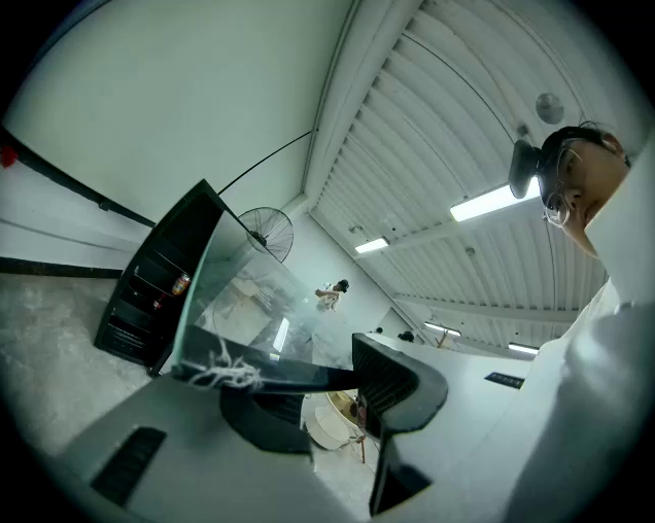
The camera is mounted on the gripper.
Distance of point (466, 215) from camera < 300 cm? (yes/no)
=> Yes.
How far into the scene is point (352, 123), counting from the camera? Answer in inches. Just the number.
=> 62.0
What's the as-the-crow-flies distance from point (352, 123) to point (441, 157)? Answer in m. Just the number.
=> 1.153
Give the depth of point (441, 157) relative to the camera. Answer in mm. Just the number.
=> 1198
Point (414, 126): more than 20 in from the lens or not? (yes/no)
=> Yes.
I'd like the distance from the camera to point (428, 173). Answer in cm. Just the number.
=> 144.8
